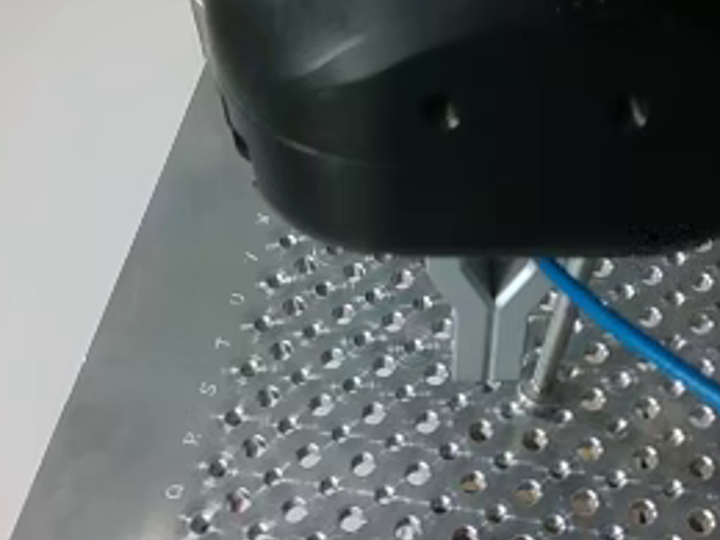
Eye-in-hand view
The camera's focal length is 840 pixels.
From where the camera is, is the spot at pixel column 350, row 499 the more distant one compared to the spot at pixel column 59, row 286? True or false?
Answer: False
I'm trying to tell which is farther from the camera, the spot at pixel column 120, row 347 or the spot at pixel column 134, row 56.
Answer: Between the spot at pixel column 120, row 347 and the spot at pixel column 134, row 56, the greater distance from the camera belongs to the spot at pixel column 134, row 56.
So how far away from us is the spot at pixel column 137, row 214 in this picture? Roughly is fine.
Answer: Judging by eye, the spot at pixel column 137, row 214 is 37 cm from the camera.
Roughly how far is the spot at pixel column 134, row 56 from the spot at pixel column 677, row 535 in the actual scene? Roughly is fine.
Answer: Between the spot at pixel column 134, row 56 and the spot at pixel column 677, row 535, the distance is 34 cm.
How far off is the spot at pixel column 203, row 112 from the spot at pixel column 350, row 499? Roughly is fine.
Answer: From the spot at pixel column 350, row 499 to the spot at pixel column 203, row 112 it is 19 cm.
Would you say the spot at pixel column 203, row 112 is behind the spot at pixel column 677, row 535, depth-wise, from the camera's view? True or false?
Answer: True
